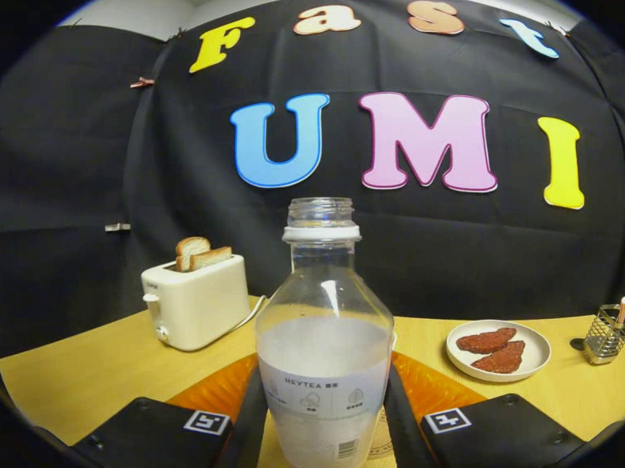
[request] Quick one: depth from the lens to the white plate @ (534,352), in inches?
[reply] 10.8 inches
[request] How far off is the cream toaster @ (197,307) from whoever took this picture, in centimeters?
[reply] 40.4 centimeters
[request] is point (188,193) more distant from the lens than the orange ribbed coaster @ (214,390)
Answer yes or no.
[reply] Yes
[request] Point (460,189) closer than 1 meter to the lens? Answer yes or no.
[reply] Yes
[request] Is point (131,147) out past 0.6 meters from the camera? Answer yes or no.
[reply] Yes
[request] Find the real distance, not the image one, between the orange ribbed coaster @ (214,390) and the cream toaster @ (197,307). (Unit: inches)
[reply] 14.0 inches
